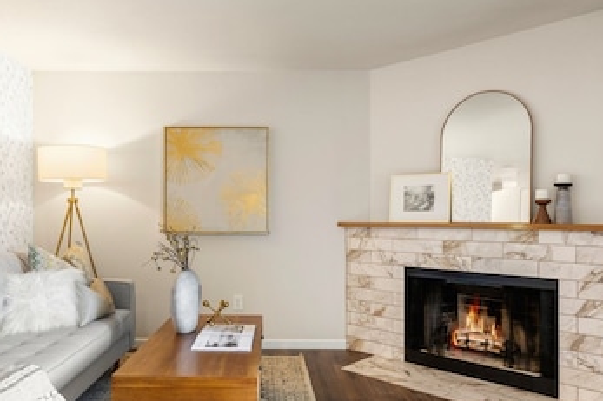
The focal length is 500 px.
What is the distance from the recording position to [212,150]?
4.07m

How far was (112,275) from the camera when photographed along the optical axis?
13.2 feet

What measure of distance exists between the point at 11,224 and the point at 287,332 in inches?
93.3

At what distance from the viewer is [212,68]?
4.06 m

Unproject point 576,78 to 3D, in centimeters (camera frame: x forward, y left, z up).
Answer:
(336, -172, 76)

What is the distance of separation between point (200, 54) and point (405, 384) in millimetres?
2747

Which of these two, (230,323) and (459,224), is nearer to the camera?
(230,323)

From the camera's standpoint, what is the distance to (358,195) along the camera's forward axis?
165 inches

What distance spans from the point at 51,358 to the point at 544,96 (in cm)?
338

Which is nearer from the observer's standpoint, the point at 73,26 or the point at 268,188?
the point at 73,26

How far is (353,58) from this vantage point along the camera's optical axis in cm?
392

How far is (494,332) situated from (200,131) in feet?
8.79

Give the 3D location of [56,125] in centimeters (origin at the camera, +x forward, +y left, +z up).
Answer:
(402, 206, 62)

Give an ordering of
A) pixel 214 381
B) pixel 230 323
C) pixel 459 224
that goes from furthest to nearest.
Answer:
pixel 459 224 → pixel 230 323 → pixel 214 381

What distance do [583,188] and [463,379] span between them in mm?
1456

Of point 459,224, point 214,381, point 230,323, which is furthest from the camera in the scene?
point 459,224

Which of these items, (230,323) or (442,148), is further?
(442,148)

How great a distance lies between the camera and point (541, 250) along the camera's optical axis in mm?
3262

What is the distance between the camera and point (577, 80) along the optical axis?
3.35 meters

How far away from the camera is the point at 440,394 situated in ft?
10.3

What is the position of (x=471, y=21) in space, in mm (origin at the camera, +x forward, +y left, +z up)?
(3340, -1067, 1133)

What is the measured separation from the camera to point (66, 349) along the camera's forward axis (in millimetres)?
2437

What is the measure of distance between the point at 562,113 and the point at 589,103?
16cm
